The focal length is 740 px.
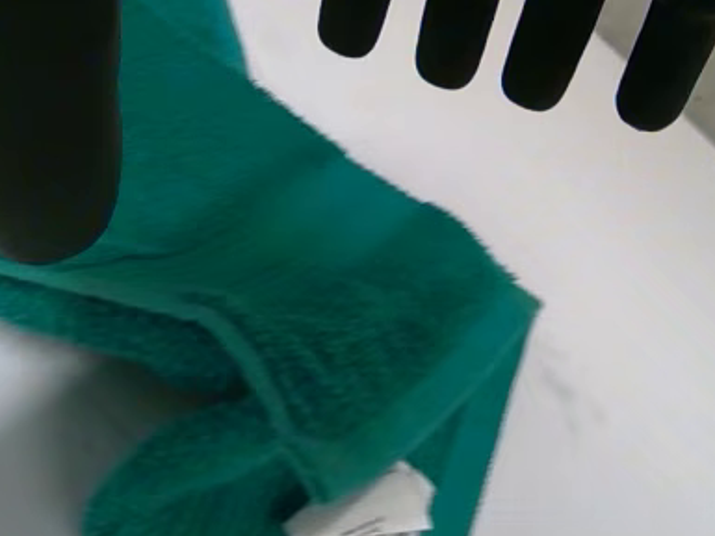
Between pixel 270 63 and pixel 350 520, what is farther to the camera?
pixel 270 63

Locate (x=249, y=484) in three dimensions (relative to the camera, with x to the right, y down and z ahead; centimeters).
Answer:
(-3.2, 6.5, 22.5)

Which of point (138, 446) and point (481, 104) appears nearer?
point (138, 446)

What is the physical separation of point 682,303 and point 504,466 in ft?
0.656

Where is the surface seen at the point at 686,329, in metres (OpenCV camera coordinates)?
(0.185, 0.034, 0.410)

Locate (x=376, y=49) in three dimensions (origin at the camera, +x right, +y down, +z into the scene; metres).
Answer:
(0.011, -0.124, 0.406)

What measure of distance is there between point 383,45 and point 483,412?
22.3 centimetres

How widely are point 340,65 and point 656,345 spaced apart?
22.2 cm

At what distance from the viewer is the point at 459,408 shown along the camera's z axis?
285mm

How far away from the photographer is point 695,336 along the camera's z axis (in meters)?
0.409

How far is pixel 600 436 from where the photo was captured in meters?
0.322

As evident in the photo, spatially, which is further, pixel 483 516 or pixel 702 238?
pixel 702 238

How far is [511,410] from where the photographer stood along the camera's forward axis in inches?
11.94

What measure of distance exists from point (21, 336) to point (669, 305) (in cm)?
33.9

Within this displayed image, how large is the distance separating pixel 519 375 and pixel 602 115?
278mm

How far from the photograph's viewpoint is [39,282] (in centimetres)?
22.0

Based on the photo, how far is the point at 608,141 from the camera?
19.59 inches

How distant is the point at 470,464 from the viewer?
0.274 meters

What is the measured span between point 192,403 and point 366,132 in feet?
0.573

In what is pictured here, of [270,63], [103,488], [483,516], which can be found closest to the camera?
[103,488]

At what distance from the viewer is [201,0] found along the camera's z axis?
1.134ft

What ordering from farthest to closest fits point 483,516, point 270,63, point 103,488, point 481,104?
1. point 481,104
2. point 270,63
3. point 483,516
4. point 103,488

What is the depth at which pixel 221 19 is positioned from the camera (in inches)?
13.60
